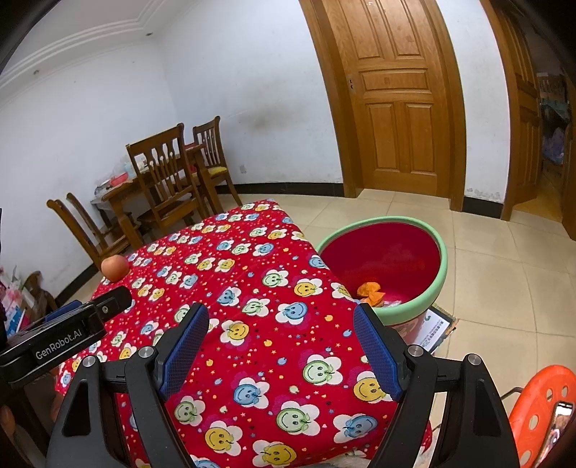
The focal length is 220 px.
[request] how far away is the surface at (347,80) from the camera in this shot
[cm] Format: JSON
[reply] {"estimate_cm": 133.9}
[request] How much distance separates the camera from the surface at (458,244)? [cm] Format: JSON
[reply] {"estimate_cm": 100.3}
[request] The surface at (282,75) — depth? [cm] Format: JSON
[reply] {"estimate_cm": 140.8}
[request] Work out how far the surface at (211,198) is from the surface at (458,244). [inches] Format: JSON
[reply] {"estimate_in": 68.2}
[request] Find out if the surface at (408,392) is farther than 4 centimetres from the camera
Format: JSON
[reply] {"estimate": true}
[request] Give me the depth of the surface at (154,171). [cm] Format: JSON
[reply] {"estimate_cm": 112.2}
